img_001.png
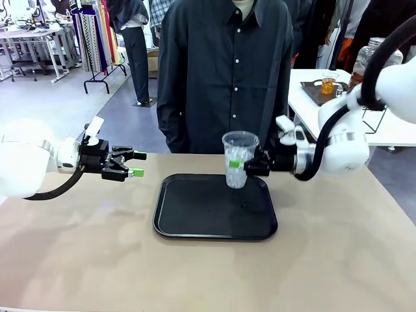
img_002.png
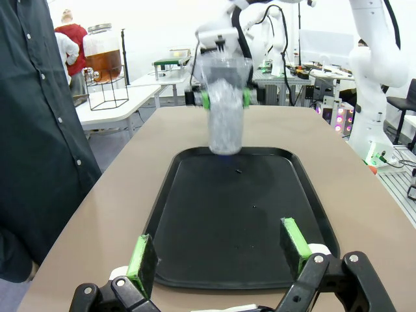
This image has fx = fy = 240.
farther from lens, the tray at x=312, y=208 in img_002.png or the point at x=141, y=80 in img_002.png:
the point at x=141, y=80 in img_002.png
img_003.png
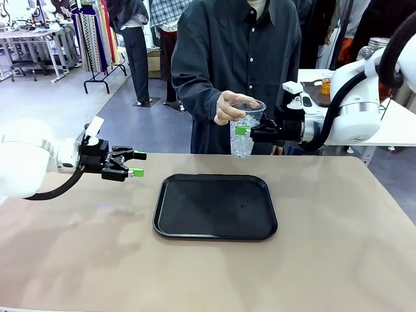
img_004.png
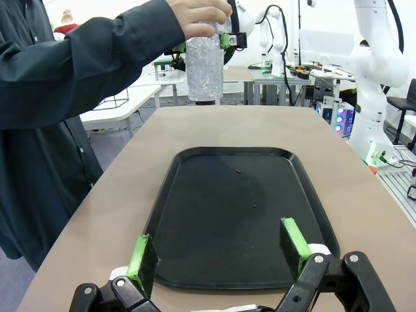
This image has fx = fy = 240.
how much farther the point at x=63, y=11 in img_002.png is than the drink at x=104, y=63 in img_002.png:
123 cm
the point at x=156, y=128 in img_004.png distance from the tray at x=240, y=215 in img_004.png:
42 cm
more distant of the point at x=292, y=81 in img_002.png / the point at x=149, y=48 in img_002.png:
the point at x=149, y=48 in img_002.png
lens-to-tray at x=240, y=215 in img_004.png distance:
36 cm
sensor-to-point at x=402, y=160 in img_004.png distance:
67 cm
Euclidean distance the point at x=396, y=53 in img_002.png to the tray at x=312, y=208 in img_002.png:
53 cm
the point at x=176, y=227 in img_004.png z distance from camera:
34 cm
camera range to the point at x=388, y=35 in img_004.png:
46 cm
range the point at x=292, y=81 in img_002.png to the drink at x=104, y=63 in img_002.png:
178 cm
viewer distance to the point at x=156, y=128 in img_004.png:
68 cm
